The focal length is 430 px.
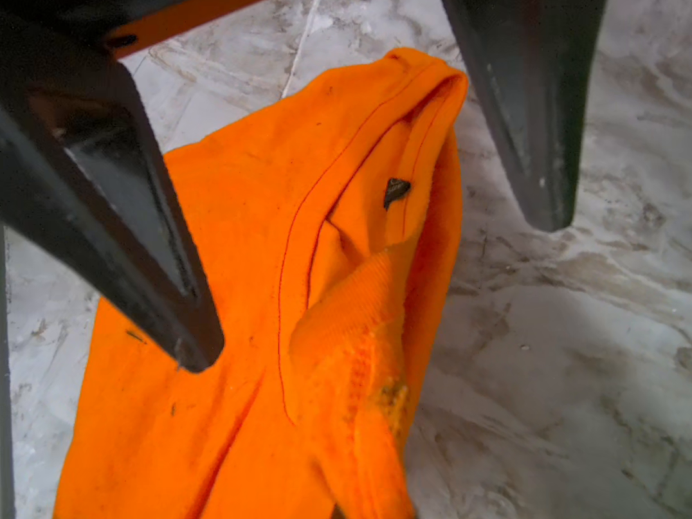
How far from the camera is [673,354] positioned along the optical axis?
161 mm

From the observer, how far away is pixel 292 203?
0.229m

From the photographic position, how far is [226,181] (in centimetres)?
25.7

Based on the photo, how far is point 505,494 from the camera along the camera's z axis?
16.2 centimetres

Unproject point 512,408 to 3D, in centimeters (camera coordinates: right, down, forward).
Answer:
(7.0, 5.8, 17.4)

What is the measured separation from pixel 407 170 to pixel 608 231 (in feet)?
0.315

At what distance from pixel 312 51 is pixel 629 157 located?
0.214 meters

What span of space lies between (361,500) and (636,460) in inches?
5.20

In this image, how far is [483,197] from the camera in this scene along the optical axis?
0.218 metres

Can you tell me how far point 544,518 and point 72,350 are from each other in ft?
0.880

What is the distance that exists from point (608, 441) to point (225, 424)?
16.3 cm

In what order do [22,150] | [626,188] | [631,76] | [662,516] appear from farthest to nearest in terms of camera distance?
[631,76], [626,188], [662,516], [22,150]

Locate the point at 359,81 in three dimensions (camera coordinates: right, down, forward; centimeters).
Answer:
(0.9, -9.5, 25.1)

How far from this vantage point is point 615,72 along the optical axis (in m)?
0.222

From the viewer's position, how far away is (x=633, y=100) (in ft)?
0.695

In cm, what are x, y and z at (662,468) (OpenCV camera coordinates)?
(11.6, 7.2, 14.8)

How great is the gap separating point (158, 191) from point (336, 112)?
0.165 metres

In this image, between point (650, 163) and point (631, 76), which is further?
point (631, 76)

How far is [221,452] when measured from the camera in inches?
7.83

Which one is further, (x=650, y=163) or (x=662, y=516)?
(x=650, y=163)

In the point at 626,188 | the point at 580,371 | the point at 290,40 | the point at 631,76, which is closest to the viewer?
the point at 580,371

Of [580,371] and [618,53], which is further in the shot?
[618,53]

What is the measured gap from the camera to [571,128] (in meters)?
0.080
